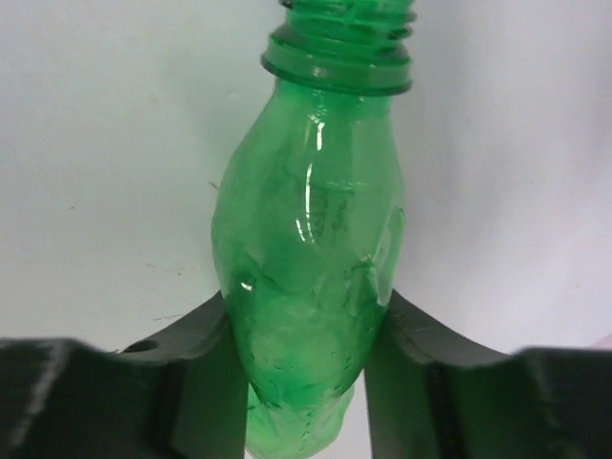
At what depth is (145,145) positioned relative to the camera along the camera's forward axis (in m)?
0.112

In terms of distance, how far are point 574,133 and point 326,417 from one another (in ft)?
0.582

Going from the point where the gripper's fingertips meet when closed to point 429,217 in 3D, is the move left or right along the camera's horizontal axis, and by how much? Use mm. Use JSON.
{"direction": "right", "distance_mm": 60}

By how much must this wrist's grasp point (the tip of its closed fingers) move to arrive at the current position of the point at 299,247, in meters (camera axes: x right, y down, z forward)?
(-0.001, -0.014, -0.068)

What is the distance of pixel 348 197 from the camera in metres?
0.082

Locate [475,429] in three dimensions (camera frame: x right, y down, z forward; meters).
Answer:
(0.022, 0.026, 0.049)

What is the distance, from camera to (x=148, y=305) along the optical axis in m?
0.155

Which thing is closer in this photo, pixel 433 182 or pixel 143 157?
pixel 143 157

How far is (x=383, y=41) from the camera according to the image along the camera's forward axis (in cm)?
7.9

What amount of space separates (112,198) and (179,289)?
0.168 feet

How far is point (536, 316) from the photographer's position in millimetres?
334

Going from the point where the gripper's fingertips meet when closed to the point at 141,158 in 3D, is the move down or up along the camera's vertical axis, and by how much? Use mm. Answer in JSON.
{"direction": "up", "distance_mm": 39}

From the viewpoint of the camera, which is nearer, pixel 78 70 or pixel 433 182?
pixel 78 70

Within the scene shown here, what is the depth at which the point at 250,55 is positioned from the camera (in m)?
0.106

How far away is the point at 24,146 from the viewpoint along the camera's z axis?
3.96 inches

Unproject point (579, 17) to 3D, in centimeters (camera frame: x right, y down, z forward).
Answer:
(10.1, -8.0, 13.9)

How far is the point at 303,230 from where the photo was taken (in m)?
0.080

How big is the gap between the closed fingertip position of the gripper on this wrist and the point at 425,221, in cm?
7.2

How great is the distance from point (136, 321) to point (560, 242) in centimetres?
26.8

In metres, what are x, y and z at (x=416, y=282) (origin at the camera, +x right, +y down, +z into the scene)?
(0.063, 0.030, 0.222)

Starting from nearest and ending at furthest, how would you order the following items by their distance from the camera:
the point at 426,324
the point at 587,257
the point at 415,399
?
the point at 415,399 → the point at 426,324 → the point at 587,257

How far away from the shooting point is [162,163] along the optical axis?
0.118 m

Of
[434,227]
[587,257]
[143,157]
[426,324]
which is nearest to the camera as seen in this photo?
[426,324]

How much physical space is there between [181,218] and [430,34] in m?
0.105

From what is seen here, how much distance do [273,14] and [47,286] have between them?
119 mm

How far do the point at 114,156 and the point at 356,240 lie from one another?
0.254 feet

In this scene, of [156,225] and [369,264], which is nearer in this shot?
[369,264]
